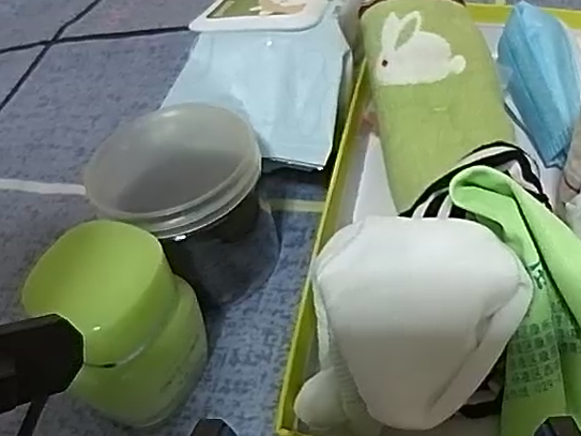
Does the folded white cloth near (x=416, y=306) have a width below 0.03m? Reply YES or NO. NO.
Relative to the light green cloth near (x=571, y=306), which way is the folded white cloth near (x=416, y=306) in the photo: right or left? left
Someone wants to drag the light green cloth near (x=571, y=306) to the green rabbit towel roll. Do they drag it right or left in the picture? left
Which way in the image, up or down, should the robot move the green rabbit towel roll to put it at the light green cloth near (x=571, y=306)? down
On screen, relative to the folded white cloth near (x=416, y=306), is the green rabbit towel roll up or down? up
